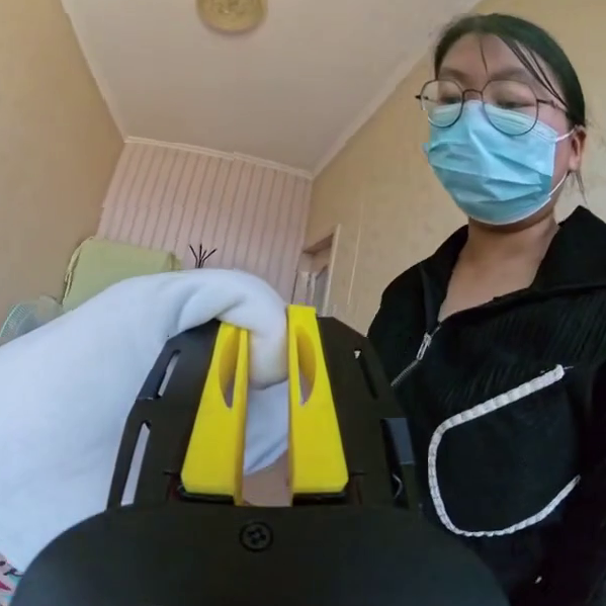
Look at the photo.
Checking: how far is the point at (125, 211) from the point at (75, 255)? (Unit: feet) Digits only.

2.3

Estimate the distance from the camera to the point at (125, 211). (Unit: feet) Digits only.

7.8

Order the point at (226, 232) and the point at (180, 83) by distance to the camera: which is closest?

point at (180, 83)

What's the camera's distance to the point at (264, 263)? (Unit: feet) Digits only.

9.4

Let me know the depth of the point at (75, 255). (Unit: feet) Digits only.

6.3

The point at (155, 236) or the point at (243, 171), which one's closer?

point at (155, 236)

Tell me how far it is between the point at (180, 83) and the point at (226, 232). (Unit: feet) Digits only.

4.8

